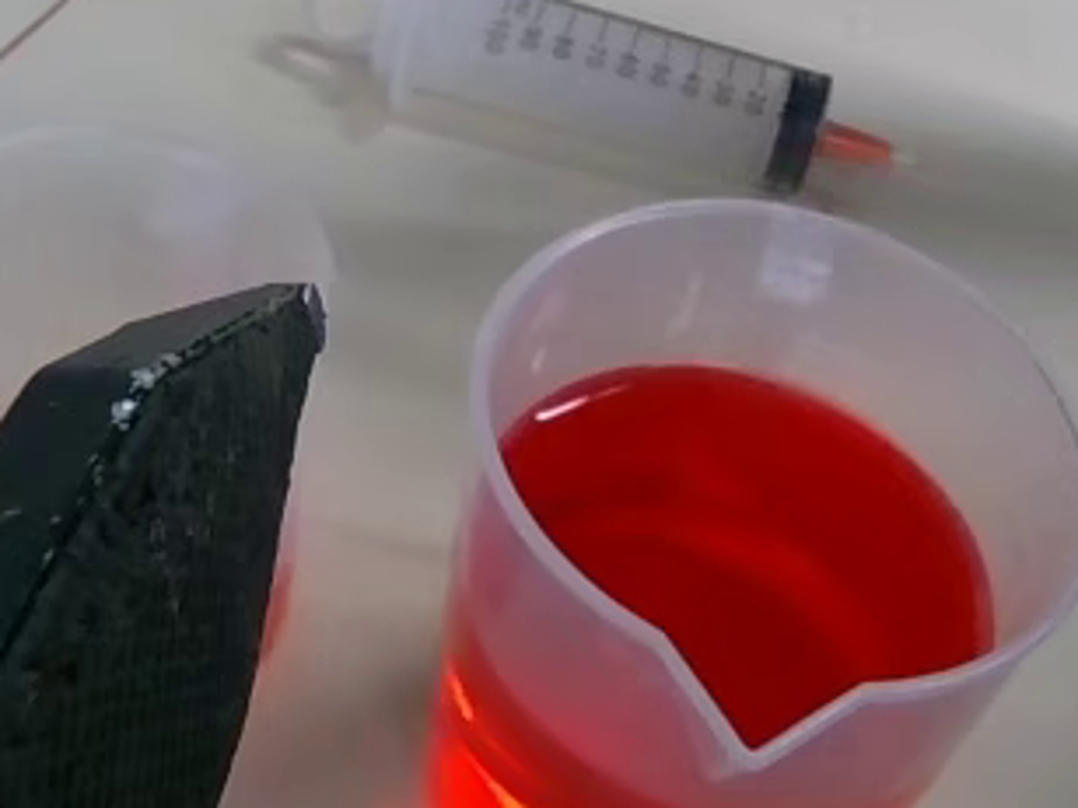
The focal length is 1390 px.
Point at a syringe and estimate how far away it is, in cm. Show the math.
Position in the image: (449, 36)
Edges: (307, 5), (883, 169)
Span in the image = √((883 - 307)² + (169 - 5)²) = 599 px
True span ≈ 18.7 cm
Distance = focal length × true span / span in the image = 1390 × 18.7 / 599 = 43.4 cm
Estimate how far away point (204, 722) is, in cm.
7.7
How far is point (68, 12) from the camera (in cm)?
40.4
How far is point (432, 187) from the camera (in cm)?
37.8
